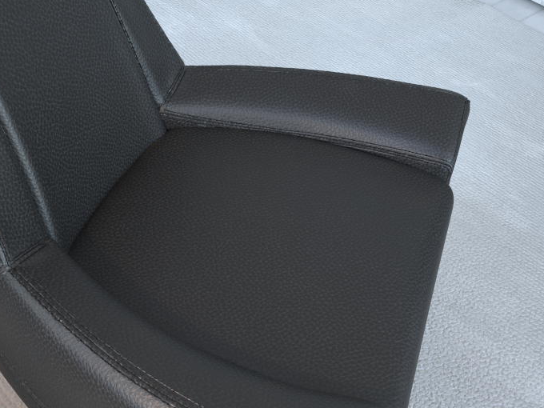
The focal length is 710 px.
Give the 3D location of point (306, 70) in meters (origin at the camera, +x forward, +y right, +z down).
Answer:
(1.31, 0.06, -0.25)

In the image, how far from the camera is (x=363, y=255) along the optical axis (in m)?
1.06

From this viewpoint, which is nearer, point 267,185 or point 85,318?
point 85,318

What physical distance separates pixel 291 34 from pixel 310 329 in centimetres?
148

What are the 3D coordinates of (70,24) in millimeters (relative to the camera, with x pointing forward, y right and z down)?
(1032, -294, -261)

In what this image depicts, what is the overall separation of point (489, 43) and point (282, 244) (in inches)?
62.1

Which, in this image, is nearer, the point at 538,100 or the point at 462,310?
the point at 462,310

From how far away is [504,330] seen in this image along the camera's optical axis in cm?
144

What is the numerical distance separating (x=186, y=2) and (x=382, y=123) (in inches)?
50.2

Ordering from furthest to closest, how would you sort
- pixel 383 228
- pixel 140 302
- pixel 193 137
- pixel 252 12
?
1. pixel 252 12
2. pixel 193 137
3. pixel 383 228
4. pixel 140 302

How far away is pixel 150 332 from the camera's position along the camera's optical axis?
2.87ft

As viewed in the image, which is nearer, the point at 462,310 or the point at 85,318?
the point at 85,318

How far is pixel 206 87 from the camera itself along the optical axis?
4.16 ft

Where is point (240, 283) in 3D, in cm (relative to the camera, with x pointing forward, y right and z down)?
(101, -4, 11)

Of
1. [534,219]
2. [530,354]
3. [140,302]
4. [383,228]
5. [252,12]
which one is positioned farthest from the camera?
[252,12]

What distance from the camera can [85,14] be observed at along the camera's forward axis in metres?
1.06

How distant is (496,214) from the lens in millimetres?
1711

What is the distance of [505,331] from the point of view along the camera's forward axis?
4.73 feet

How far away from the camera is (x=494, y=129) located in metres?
1.98

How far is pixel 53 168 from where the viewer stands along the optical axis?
100cm

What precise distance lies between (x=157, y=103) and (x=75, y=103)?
0.69 feet

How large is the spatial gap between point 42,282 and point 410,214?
22.6 inches

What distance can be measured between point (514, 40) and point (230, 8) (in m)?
0.96
